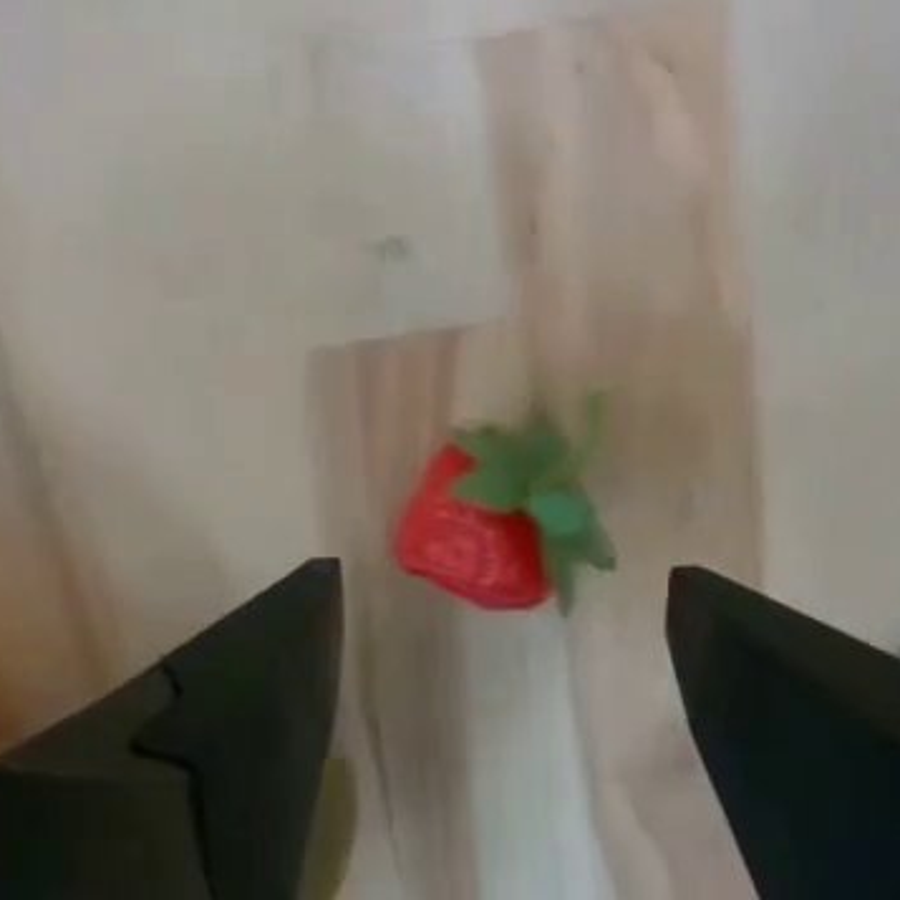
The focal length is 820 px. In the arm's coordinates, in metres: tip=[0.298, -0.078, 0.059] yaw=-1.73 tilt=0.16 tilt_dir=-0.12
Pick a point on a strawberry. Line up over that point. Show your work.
Strawberry: pixel (502, 530)
Where the gripper would land: (495, 535)
Error right in the image ≈ 0.001 m
Error up in the image ≈ 0.000 m
Image right, in the arm's axes = (cos(yaw), sin(yaw)) = (cos(-1.73), sin(-1.73)) = (-0.159, -0.987)
Image up, in the arm's axes = (-sin(yaw), cos(yaw)) = (0.987, -0.159)
Move = error right × image right + error up × image up = 0.001 × (-0.159, -0.987) + 0.000 × (0.987, -0.159) = (0.000, -0.001) m
New position = tip + move = (0.298, -0.078) + (0.000, -0.001) = (0.298, -0.079) m
Length of the move = √(0.000² + (-0.001)²) = 0.001 m
Already lined up (within 0.02 m)? 0.001 < 0.02, so yes
